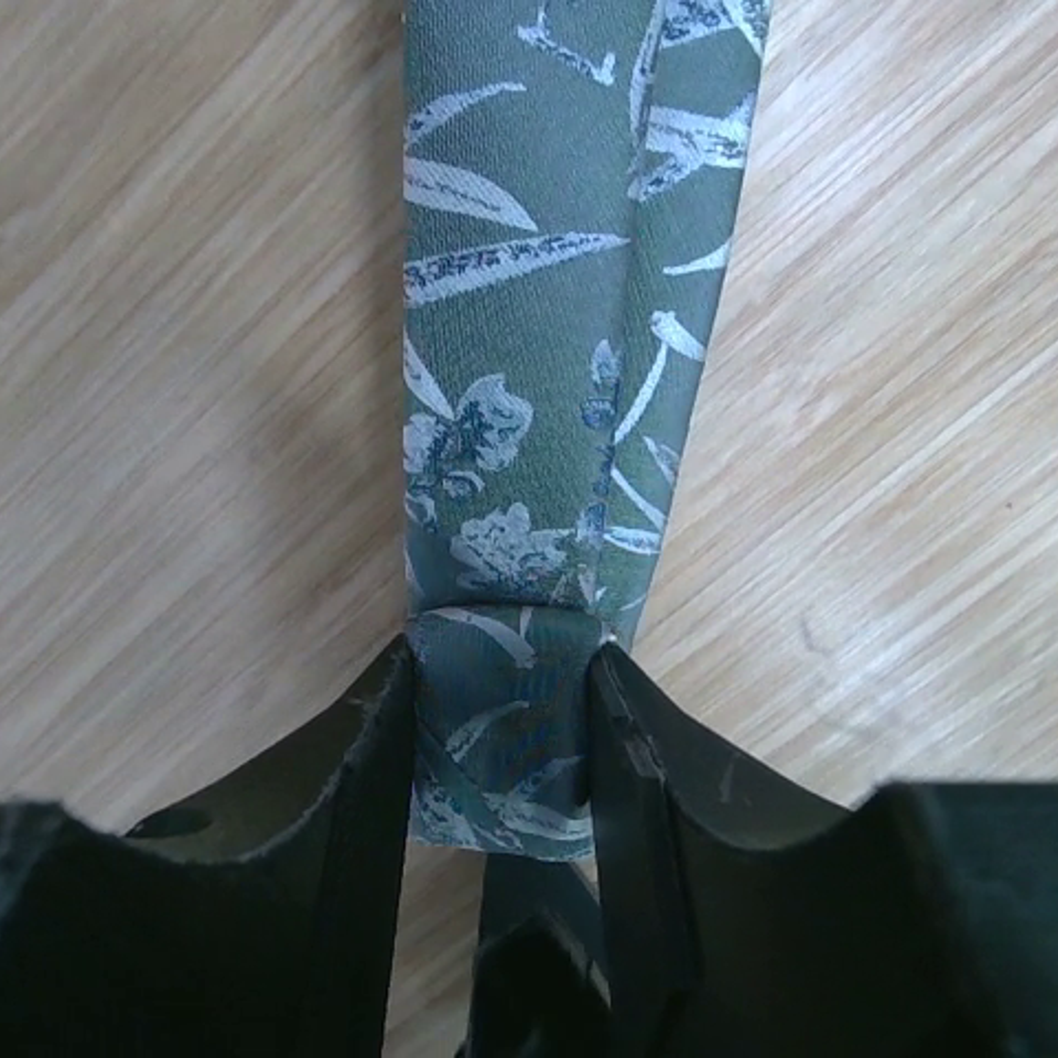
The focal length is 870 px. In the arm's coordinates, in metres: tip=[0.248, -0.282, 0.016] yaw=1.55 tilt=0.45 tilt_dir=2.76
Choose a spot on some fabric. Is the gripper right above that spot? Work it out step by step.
Fabric: pixel (578, 126)
Going straight down, the gripper lands at: (504, 639)
Offset right in the picture ~ 0.007 m
Offset up in the picture ~ 0.080 m
Picture right, in the arm's axes = (cos(yaw), sin(yaw)) = (cos(1.55), sin(1.55)) = (0.021, 1.000)
Picture up, in the arm's axes = (-sin(yaw), cos(yaw)) = (-1.000, 0.021)
Move = offset right * picture right + offset up * picture up = 0.007 * (0.021, 1.000) + 0.080 * (-1.000, 0.021) = (-0.080, 0.009) m
Goal = tip + move = (0.248, -0.282) + (-0.080, 0.009) = (0.168, -0.273) m
Length of the move = sqrt((-0.080)**2 + 0.009**2) = 0.081 m
Lined up (within 0.02 m)? 0.081 >= 0.02, so no
